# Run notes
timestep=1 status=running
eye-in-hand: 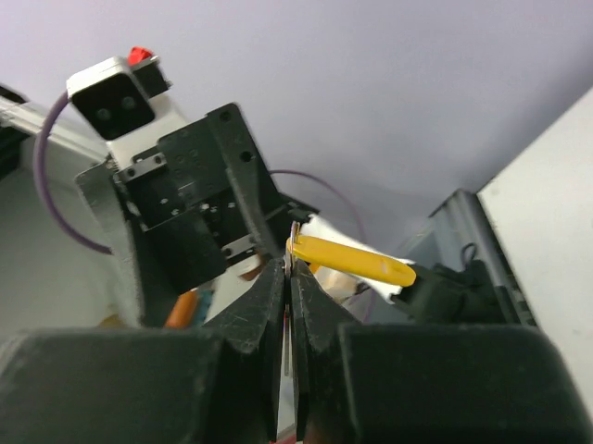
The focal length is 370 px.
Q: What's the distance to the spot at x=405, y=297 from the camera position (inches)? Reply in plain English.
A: Roughly 19.4 inches.
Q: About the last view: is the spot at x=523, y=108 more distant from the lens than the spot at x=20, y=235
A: No.
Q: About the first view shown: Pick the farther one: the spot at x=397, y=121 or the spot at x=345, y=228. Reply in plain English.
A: That would be the spot at x=345, y=228.
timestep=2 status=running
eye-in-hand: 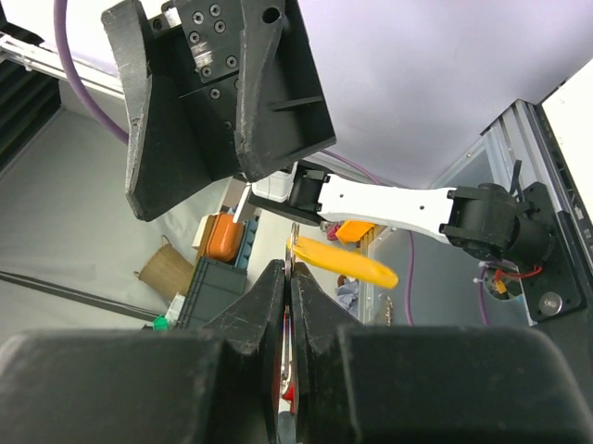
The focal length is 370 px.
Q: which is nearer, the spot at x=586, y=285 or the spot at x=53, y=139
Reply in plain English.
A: It looks like the spot at x=586, y=285 is nearer.
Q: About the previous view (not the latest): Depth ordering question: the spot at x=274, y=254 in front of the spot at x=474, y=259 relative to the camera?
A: Yes.
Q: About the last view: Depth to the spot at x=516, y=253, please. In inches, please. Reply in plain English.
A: The depth is 18.6 inches.
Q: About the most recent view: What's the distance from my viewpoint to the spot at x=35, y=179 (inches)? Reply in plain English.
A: About 106.7 inches.
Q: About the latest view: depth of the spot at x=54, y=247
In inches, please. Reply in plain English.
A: The camera is 98.3 inches from the spot at x=54, y=247.
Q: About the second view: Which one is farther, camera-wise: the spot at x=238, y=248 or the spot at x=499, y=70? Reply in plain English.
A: The spot at x=238, y=248.
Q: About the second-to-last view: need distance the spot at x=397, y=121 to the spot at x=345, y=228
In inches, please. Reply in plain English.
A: Just about 11.1 inches.
